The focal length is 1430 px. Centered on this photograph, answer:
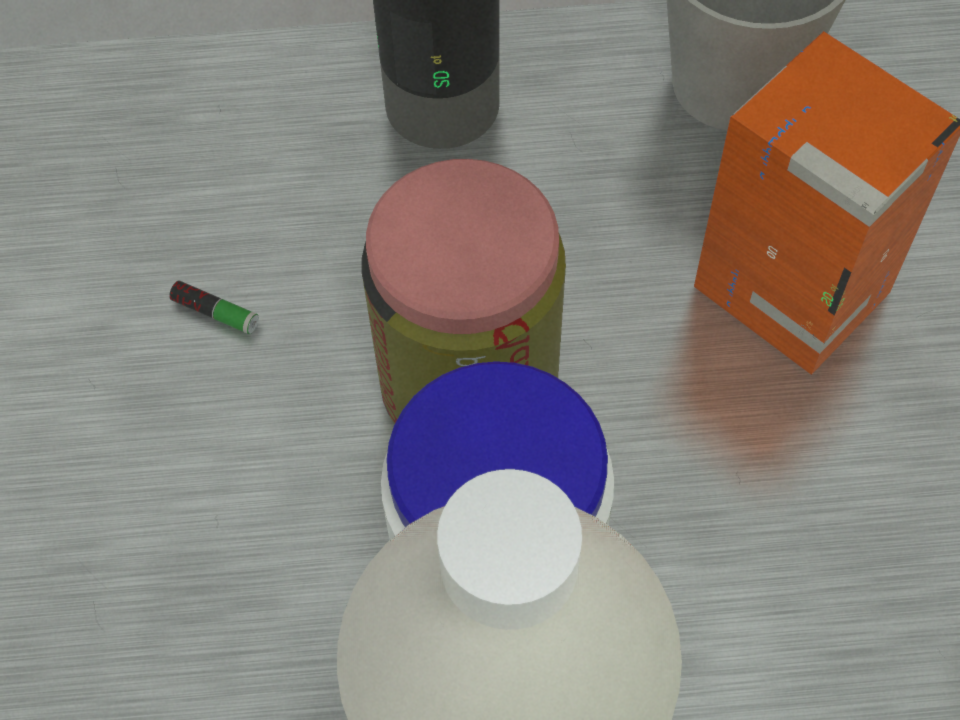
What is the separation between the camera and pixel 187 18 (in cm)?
178.6

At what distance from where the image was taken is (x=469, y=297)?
0.543 metres

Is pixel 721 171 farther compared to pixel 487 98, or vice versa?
pixel 487 98

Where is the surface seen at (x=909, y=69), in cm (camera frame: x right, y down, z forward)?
(22.7, -15.3, 75.4)

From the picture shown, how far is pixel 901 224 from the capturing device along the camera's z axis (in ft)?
1.981

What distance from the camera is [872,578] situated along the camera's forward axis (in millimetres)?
617

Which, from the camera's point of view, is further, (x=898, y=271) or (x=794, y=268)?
(x=898, y=271)

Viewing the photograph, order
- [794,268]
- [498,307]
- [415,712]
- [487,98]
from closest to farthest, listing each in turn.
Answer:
1. [415,712]
2. [498,307]
3. [794,268]
4. [487,98]

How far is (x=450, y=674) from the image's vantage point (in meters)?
0.320

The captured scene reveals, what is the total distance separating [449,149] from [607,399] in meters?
0.163

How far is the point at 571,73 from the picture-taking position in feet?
2.482

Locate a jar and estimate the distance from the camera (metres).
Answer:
(461, 275), 0.548 metres

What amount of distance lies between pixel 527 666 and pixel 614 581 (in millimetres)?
35

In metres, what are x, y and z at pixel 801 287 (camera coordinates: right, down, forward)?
(0.140, -0.032, 0.622)

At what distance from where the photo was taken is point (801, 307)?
0.633 m

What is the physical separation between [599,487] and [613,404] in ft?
0.622

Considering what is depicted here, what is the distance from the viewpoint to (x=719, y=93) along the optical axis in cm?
70.7

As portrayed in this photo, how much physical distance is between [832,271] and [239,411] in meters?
0.273
